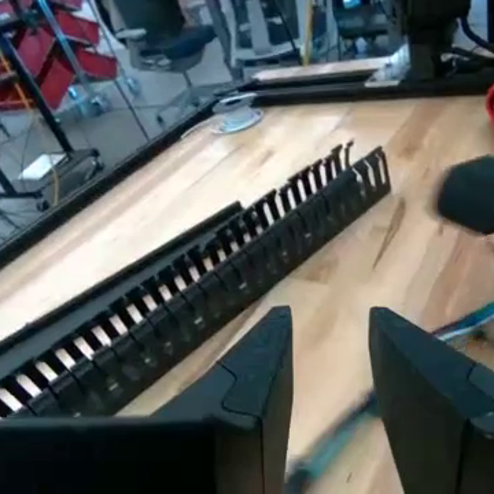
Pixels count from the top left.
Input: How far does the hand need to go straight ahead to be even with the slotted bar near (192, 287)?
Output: 7.6 in.
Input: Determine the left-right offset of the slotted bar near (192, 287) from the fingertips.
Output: About 3.2 in left, I think.
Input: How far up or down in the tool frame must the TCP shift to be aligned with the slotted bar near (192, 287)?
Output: It's 3.0 in down in the gripper's frame.
